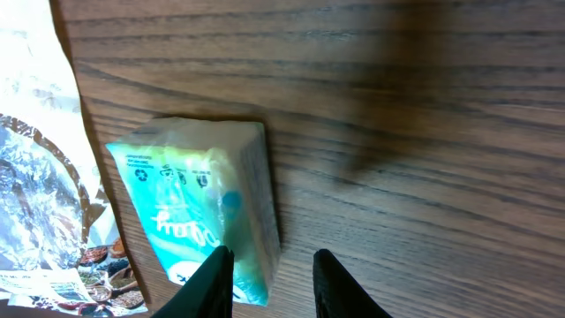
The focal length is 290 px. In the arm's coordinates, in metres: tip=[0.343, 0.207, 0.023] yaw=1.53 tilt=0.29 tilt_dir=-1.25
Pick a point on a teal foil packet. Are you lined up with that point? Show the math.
Teal foil packet: pixel (191, 162)
Where the gripper would land: (299, 207)
Offset right in the picture ≈ -0.030 m
Offset up in the picture ≈ 0.032 m
Picture right, in the arm's axes = (cos(yaw), sin(yaw)) = (cos(1.53), sin(1.53)) = (0.041, 0.999)
Picture up, in the arm's axes = (-sin(yaw), cos(yaw)) = (-0.999, 0.041)
Move = offset right × picture right + offset up × picture up = -0.030 × (0.041, 0.999) + 0.032 × (-0.999, 0.041) = (-0.033, -0.029) m
New position = tip + move = (0.343, 0.207) + (-0.033, -0.029) = (0.310, 0.178) m
Length of the move = √((-0.033)² + (-0.029)²) = 0.044 m
Lined up (within 0.02 m)? 0.044 ≥ 0.02, so no
